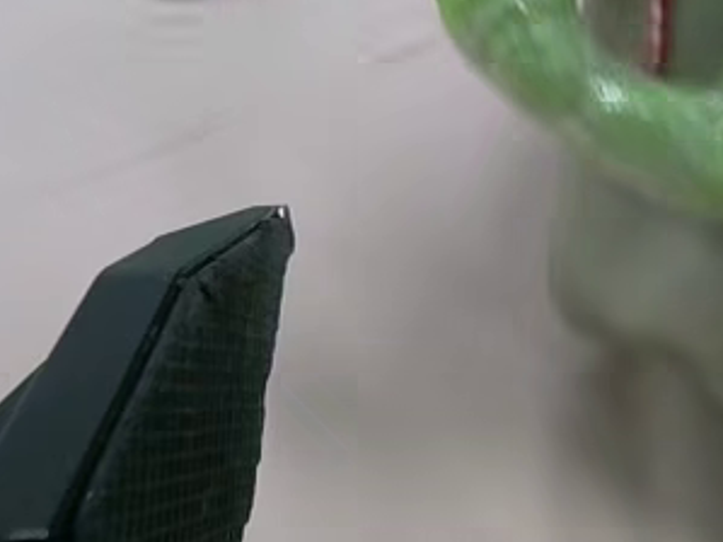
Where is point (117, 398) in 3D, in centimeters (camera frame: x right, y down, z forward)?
(-1.6, 0.9, 7.1)

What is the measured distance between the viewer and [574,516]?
0.620 ft

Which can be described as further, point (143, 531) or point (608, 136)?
point (608, 136)

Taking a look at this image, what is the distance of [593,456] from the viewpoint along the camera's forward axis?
199mm

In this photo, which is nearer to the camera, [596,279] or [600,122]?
[600,122]

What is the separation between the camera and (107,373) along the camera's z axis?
73mm

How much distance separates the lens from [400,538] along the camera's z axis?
0.191 metres

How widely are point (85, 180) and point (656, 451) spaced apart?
0.603 ft

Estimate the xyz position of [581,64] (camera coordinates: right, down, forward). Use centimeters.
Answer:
(2.9, -2.7, 12.4)

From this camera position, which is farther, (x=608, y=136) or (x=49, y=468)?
(x=608, y=136)

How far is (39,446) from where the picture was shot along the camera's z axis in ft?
0.224

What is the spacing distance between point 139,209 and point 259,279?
194 millimetres

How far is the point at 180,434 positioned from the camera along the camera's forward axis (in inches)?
3.00

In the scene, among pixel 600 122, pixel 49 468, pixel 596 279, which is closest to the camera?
pixel 49 468

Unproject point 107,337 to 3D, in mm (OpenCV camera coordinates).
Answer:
(-19, 5, 76)

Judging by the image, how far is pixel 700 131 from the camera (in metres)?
0.121

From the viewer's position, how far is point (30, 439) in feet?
0.226

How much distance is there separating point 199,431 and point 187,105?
0.845ft

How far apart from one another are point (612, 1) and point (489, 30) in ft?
0.069

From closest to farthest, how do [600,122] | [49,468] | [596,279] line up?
[49,468]
[600,122]
[596,279]

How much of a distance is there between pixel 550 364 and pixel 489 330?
0.057ft

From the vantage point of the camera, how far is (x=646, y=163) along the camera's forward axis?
12.5 centimetres

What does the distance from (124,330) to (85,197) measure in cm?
22.3
